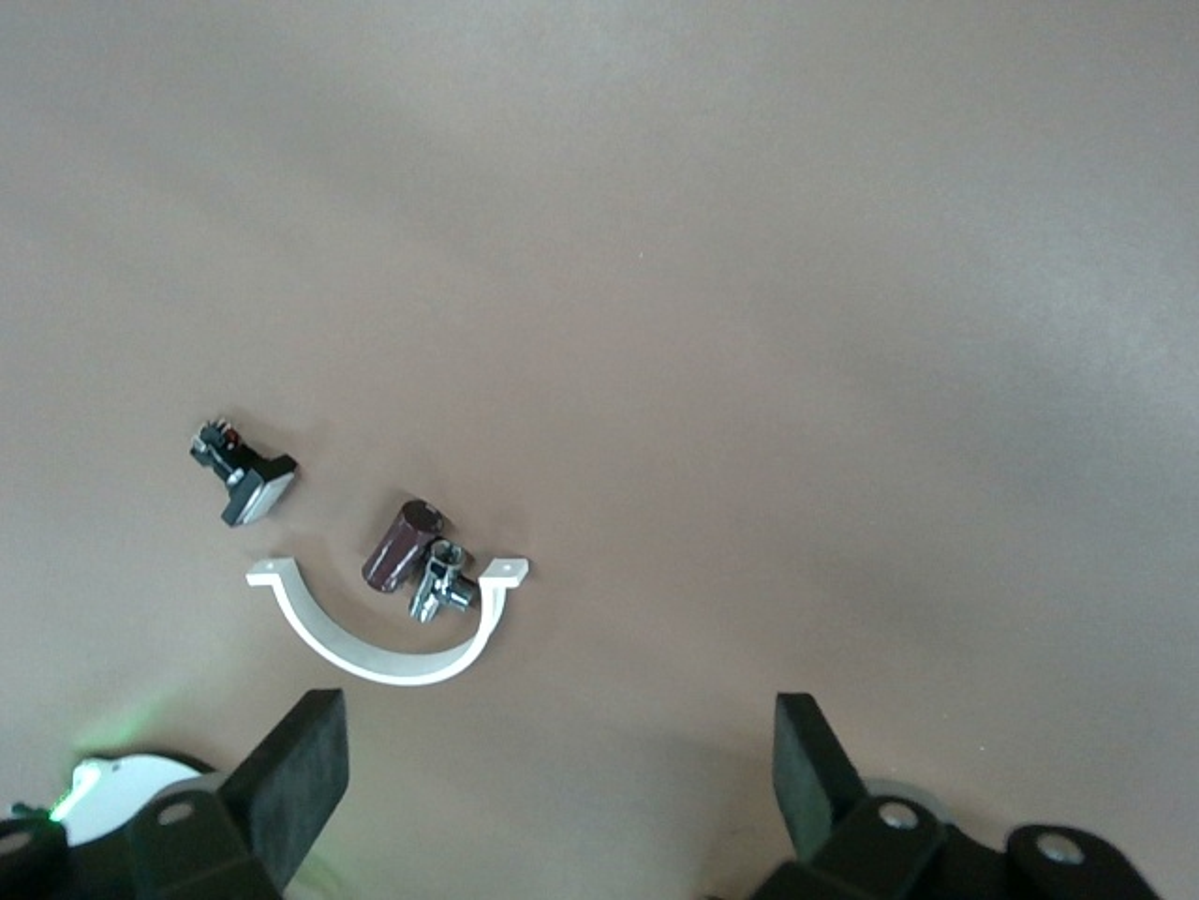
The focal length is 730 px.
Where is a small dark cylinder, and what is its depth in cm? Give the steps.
Location: (403, 544)
Edges: (376, 589), (432, 506)
Span in the image = √((432 - 376)² + (589 - 506)²) = 100 px
Physical span ≈ 6.6 cm
Distance from the camera = focal length · physical span / span in the image = 730 · 6.6 / 100 = 48.2 cm
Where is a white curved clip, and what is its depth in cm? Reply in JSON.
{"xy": [386, 645], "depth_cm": 52.6}
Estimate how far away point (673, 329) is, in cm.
39.8
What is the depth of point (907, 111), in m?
0.339
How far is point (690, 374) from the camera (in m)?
0.407
